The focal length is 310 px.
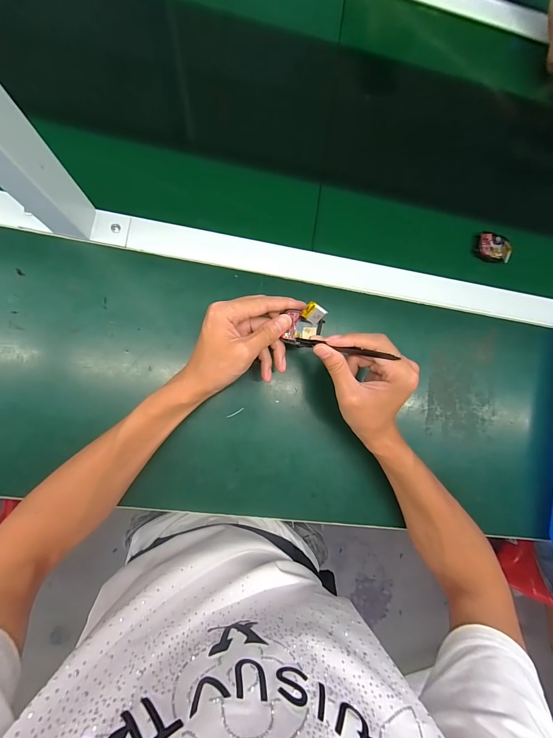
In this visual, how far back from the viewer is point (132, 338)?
1.209 feet

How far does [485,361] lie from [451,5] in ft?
1.846

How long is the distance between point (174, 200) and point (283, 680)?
0.529 meters

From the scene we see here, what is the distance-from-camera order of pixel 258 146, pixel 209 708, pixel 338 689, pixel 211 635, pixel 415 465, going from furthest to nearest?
pixel 258 146, pixel 415 465, pixel 211 635, pixel 338 689, pixel 209 708

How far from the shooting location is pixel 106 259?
370 millimetres

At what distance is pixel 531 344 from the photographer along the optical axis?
1.451 feet

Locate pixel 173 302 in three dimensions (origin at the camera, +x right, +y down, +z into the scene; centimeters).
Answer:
(-12.4, -8.1, 37.7)

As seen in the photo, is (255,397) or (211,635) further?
(255,397)

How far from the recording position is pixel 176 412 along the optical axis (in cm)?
32.2

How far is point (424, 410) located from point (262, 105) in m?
0.825

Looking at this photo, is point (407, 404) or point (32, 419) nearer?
point (32, 419)

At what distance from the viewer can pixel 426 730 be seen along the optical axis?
228mm

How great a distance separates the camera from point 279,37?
2.226 ft

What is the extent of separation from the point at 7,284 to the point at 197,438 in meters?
0.274

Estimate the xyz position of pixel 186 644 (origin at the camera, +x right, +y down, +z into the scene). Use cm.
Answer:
(-7.4, 22.8, 25.8)

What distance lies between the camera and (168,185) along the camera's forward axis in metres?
0.427

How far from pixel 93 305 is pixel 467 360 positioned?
0.483 meters

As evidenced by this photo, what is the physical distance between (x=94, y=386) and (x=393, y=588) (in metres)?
1.246

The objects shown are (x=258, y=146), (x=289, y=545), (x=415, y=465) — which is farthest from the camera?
(x=258, y=146)

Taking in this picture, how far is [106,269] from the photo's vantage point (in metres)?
0.369

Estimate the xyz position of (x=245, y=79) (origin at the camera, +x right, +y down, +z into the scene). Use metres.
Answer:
(-0.071, -0.672, 0.726)

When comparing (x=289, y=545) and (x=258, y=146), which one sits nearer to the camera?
(x=289, y=545)

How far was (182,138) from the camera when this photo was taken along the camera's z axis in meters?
0.756
